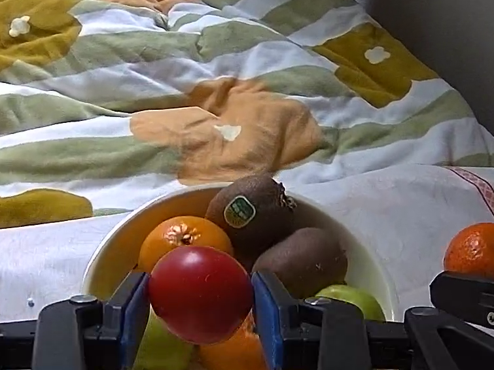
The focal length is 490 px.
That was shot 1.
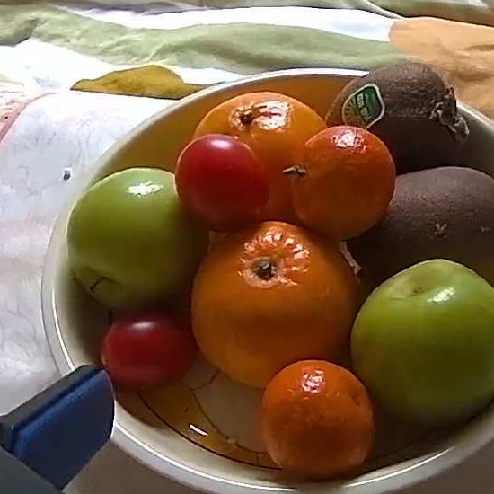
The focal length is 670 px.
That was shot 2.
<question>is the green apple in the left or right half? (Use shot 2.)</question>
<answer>right</answer>
